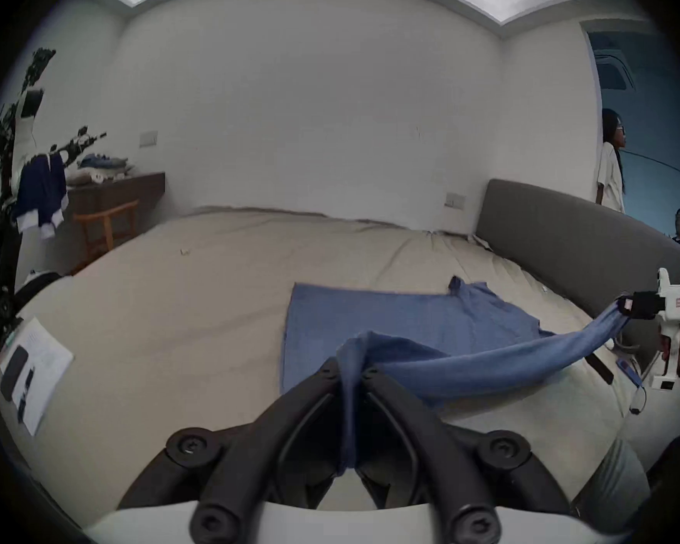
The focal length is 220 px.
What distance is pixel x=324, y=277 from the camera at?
Roughly 0.597 m from the viewpoint.

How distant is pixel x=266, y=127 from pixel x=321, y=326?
Around 1.202 m.

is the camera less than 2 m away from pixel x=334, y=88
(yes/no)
yes

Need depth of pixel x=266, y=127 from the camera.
Estimated at 1.047 m.

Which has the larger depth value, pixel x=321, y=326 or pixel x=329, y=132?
Pixel x=329, y=132 lies farther out.

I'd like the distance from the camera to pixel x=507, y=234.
Its depth is about 1.113 m.

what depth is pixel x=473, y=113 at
Estimated at 1.053 m.

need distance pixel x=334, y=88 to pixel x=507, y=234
The distance is about 1.386 m.

